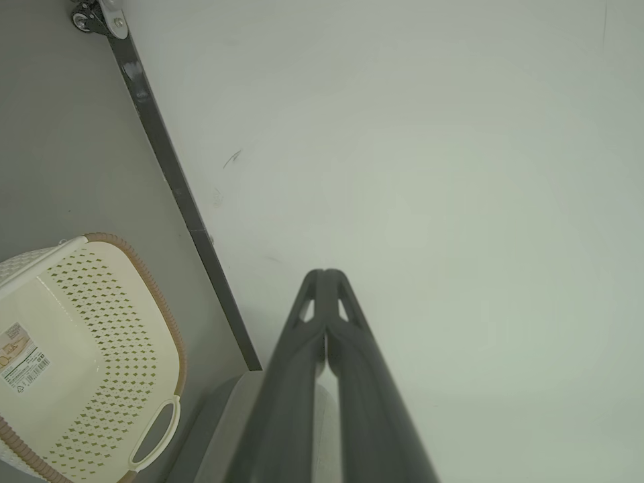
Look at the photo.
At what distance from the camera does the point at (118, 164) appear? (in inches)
24.4
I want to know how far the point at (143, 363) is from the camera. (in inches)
20.8
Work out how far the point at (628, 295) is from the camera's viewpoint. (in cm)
70.7
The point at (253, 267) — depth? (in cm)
85.5
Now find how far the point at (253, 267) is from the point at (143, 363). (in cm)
36.8
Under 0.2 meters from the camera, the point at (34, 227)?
nope
